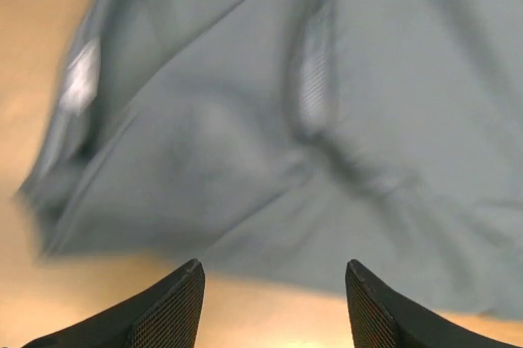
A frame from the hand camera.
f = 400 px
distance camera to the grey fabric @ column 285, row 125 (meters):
0.244
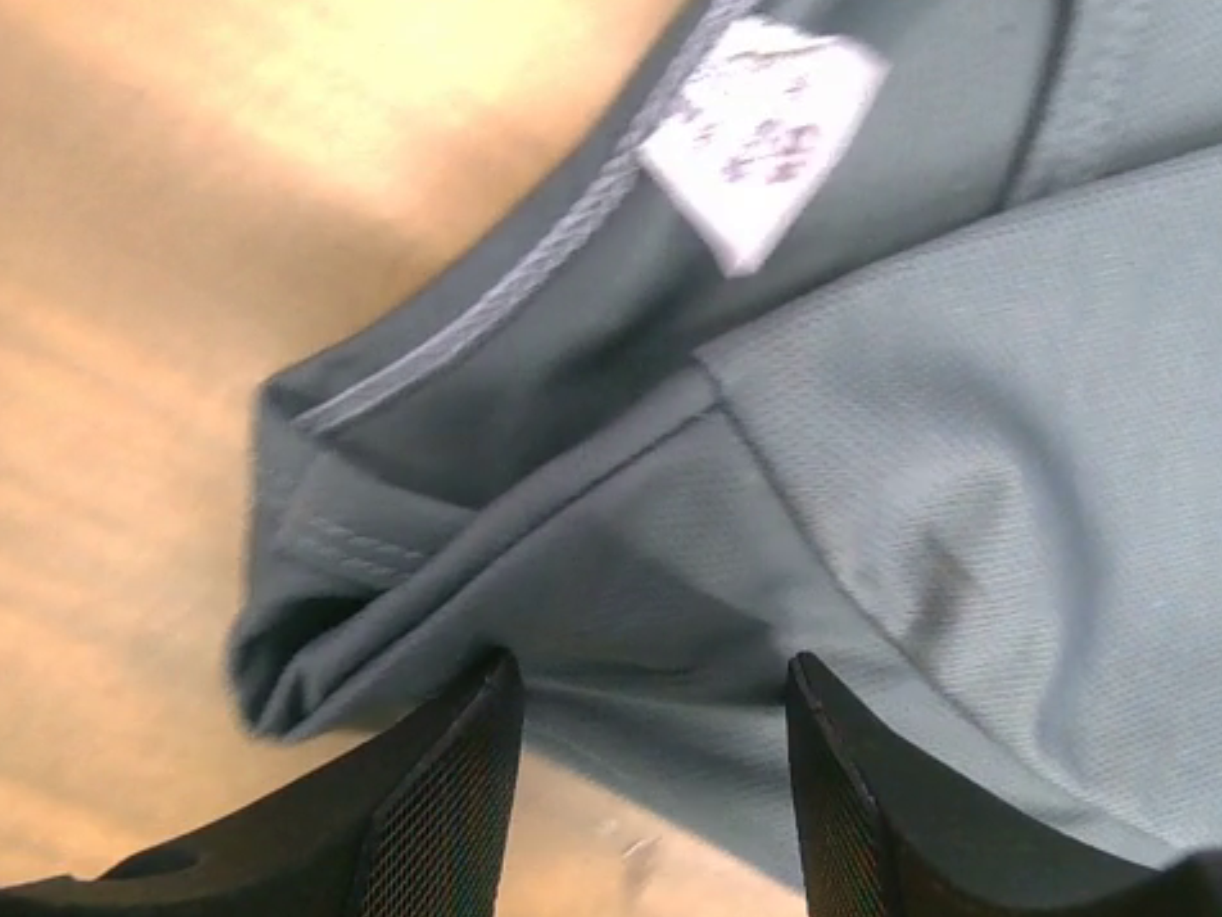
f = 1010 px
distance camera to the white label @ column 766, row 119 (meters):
0.138
